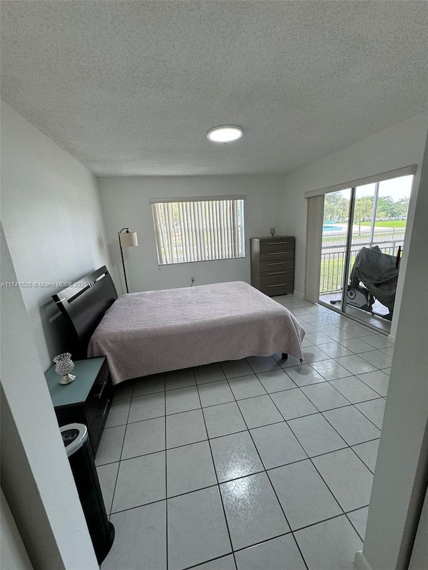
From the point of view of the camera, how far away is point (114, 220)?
4270 mm

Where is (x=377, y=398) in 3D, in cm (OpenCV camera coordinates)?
(140, 98, 197)

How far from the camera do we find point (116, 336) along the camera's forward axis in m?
2.07

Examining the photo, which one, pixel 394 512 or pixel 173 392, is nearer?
pixel 394 512

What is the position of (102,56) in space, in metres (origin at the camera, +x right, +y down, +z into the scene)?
(-0.61, -1.26, 1.26)

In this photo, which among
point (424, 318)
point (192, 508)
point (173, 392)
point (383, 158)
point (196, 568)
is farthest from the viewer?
point (383, 158)

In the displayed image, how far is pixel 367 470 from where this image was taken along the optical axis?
1.42 meters

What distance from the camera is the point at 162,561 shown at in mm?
1087

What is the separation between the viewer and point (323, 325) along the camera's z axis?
11.1ft

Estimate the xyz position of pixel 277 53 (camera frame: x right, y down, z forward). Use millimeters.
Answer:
(359, -1318, 1304)

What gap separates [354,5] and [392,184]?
228cm

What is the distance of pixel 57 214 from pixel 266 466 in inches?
109

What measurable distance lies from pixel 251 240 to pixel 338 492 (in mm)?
4039

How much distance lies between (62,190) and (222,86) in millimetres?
1953

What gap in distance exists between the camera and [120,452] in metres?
1.62

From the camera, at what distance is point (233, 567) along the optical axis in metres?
1.06

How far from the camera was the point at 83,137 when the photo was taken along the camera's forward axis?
7.63 ft

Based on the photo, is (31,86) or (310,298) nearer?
(31,86)

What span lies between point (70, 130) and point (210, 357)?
100 inches

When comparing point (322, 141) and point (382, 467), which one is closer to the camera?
point (382, 467)

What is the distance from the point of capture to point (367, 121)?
7.54 ft

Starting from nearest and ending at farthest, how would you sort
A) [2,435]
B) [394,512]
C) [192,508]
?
1. [2,435]
2. [394,512]
3. [192,508]

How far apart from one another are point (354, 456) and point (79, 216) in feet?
11.7
